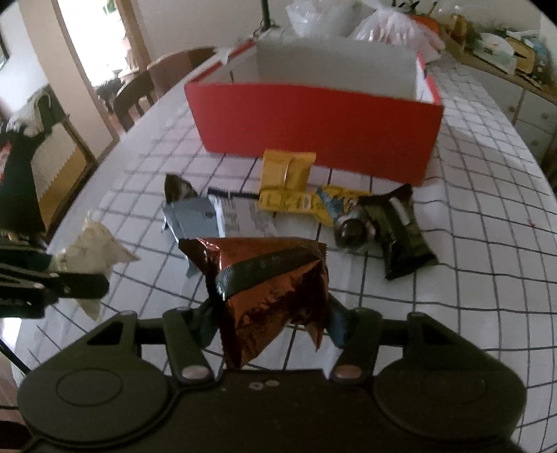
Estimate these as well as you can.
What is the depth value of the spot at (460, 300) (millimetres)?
About 179 mm.
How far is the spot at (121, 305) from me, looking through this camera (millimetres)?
It's roughly 223 mm from the lens.
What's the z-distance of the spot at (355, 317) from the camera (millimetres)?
87 mm from the camera.
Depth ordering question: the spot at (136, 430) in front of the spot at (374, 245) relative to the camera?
yes
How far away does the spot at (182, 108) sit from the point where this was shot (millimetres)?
445 mm from the camera.
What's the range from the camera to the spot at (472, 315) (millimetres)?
Estimated at 168 mm.
